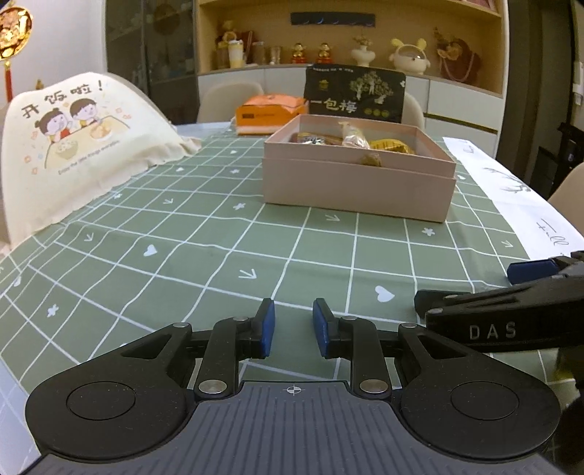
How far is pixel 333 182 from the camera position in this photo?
26.7 cm

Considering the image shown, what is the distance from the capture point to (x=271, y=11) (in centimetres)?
123.4

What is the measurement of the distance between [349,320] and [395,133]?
38.0 cm

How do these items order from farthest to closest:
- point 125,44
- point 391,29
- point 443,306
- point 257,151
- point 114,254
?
point 125,44 → point 391,29 → point 257,151 → point 114,254 → point 443,306

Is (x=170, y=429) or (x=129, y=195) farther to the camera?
(x=129, y=195)

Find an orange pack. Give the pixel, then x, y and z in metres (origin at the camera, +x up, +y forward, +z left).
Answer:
(270, 113), at (0.270, 0.536, 0.047)

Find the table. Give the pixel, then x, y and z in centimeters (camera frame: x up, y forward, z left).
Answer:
(183, 255), at (-1.3, 22.2, 9.4)

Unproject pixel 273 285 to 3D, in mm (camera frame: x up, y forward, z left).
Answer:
(-32, 195, 14)

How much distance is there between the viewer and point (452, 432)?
4.0 cm

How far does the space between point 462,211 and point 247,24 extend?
5.670 ft

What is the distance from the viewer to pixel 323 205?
11.21 inches

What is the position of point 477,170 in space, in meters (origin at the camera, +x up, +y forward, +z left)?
(0.133, 0.417, -0.349)

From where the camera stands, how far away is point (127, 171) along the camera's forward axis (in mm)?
389

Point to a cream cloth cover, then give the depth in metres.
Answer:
(84, 146), 0.328 metres

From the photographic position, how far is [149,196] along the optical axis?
325 mm

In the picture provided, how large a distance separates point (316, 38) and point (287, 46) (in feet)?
0.587

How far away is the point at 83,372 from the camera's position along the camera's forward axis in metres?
0.053

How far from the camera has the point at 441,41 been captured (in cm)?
107.0

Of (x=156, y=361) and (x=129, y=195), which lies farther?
(x=129, y=195)

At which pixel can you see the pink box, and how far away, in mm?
(357, 187), 265 mm

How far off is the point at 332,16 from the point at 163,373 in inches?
69.79

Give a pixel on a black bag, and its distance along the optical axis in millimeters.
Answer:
(355,95), 552 millimeters
